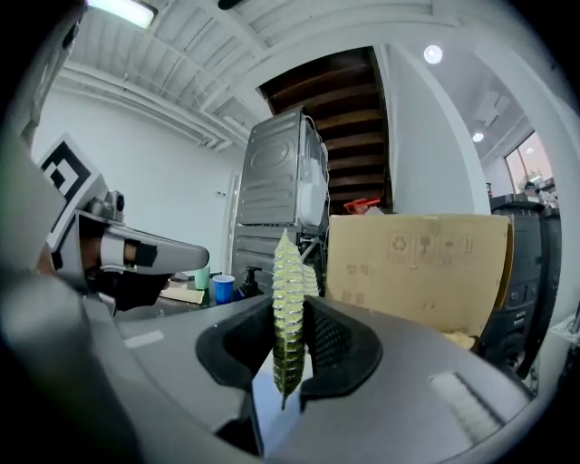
**Judging from the image, how far is the spot at pixel (194, 168) from the scrubber seen at (288, 299)? Roughly is fine.**
256 centimetres

**What's the distance to the scrubber seen at (288, 299) from the camera position? Roughly is fine.**
9 centimetres

**Compare the depth of the spot at pixel (270, 113) and the spot at pixel (194, 168). Which is farther?**
The spot at pixel (194, 168)

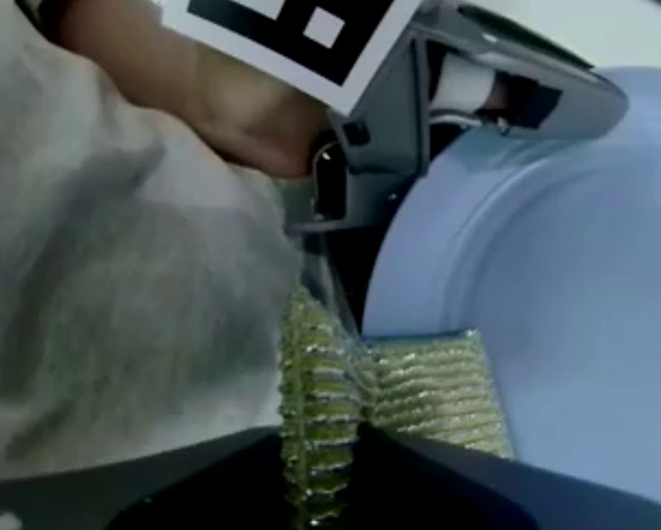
**Judging from the image, how far is the spot at pixel (374, 86) from the scrubber seen at (317, 461)? Roughly is fine.**
11 centimetres

**What's the distance to the scrubber seen at (317, 461) from the camera position? Roughly is fine.**
8 centimetres

**Compare the depth of the spot at pixel (297, 232) and the spot at pixel (260, 5). Which is farther?**
The spot at pixel (297, 232)

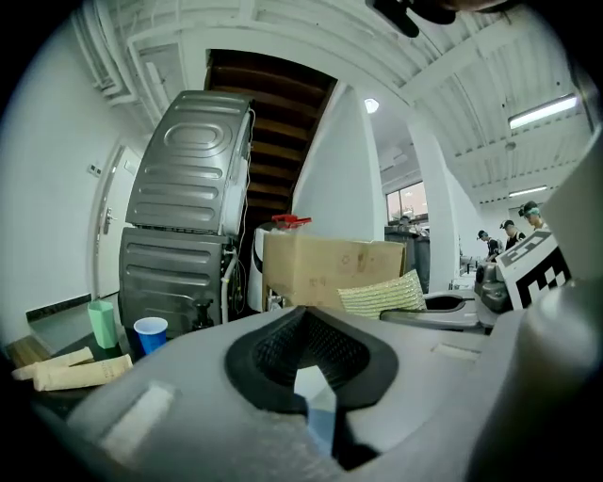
**Judging from the image, how far is the spot at pixel (371, 255) from the spot at pixel (184, 283)? Roughly is fine.**
74 centimetres

**What's the distance to the spot at pixel (355, 220) from the camera position? Roughly is fine.**
96 centimetres

**Compare the depth of the spot at pixel (301, 290) and the spot at pixel (267, 181). Which is farther?**
The spot at pixel (267, 181)

